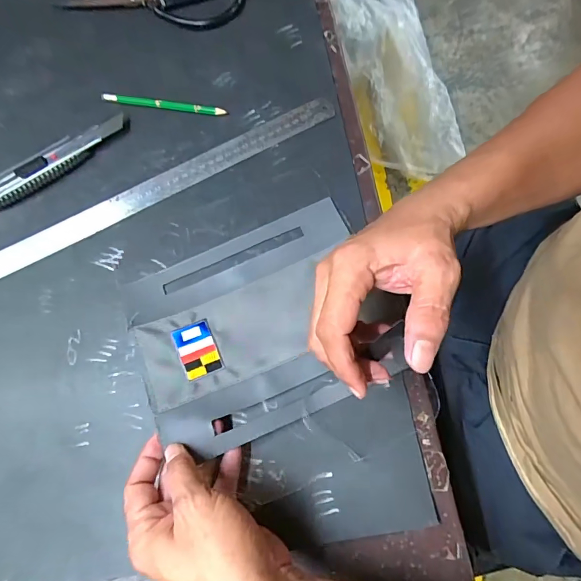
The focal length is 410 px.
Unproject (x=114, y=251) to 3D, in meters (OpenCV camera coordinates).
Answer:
(-0.172, -0.038, 0.398)

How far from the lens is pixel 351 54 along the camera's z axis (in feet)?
3.93

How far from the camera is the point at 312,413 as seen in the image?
33.7 cm

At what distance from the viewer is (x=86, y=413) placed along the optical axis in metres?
0.35

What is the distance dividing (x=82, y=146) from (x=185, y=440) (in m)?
0.31

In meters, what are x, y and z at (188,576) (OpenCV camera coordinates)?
(-0.058, 0.164, 0.234)

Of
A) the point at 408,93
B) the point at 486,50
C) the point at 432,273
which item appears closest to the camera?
the point at 432,273

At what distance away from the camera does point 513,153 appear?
0.29 m

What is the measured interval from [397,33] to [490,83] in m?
0.39

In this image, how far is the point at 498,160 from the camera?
11.34 inches

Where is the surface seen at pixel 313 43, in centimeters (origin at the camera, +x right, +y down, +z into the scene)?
(2.6, -28.1, 46.1)

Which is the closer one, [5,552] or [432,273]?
[432,273]

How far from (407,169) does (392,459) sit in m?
1.10

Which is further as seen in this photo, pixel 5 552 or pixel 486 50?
pixel 486 50

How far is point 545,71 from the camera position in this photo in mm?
1387

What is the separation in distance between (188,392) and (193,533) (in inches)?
4.48

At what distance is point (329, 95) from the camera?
437 millimetres

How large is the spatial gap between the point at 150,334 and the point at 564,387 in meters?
0.32

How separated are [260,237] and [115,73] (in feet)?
0.86

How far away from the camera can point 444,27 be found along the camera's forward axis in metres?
1.46

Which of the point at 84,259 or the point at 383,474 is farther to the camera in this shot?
the point at 84,259

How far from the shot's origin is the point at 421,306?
22.8 cm

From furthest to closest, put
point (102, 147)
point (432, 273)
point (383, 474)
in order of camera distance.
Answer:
point (102, 147)
point (383, 474)
point (432, 273)
